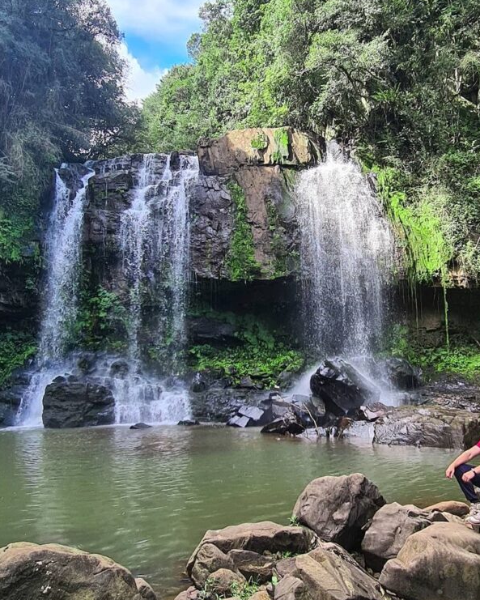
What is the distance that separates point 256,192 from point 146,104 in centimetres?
2473

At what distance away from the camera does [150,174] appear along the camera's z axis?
2004 cm

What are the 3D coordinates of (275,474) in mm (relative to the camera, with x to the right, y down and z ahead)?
(562, 2699, 7852)

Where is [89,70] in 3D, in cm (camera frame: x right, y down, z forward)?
(-719, -1103, 2396)

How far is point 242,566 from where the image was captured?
418cm

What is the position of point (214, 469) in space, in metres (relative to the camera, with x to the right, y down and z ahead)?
(-0.41, 2.77, 8.33)

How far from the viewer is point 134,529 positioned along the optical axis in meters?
5.55

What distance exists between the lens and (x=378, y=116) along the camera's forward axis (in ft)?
66.0

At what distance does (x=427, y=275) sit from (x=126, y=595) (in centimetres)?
1532

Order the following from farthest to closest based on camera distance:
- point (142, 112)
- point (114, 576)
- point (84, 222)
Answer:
point (142, 112), point (84, 222), point (114, 576)

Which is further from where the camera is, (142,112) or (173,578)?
(142,112)

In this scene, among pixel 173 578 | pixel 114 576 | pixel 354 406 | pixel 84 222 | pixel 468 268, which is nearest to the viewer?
pixel 114 576

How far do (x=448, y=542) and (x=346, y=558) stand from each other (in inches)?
33.0

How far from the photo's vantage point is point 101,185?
64.0 feet

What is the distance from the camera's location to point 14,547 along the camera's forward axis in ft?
9.98

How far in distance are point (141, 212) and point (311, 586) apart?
55.1ft

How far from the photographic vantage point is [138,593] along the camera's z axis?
3.02 metres

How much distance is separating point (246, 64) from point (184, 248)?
1359 centimetres

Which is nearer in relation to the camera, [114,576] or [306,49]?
[114,576]

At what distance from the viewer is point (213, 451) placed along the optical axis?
32.6ft

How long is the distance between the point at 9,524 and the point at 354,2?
21.0 meters

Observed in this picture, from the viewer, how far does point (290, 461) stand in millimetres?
8751

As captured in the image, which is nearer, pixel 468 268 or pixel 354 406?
pixel 354 406
